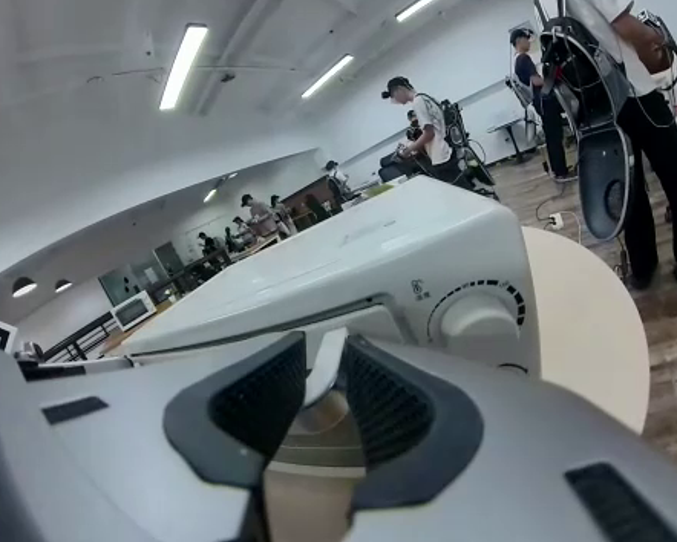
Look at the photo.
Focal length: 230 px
### farther from camera: the spot at pixel (x=127, y=262) or the round white control knob at (x=480, y=316)? Answer in a sentence.
That's the spot at pixel (x=127, y=262).

### Of the two, the spot at pixel (x=371, y=245) and the spot at pixel (x=163, y=92), which is closest to the camera? Answer in a sentence.
The spot at pixel (x=371, y=245) is the nearer one.

### how about the spot at pixel (x=366, y=83), is it farther than 1.6m from the camera
Return a boolean.
True

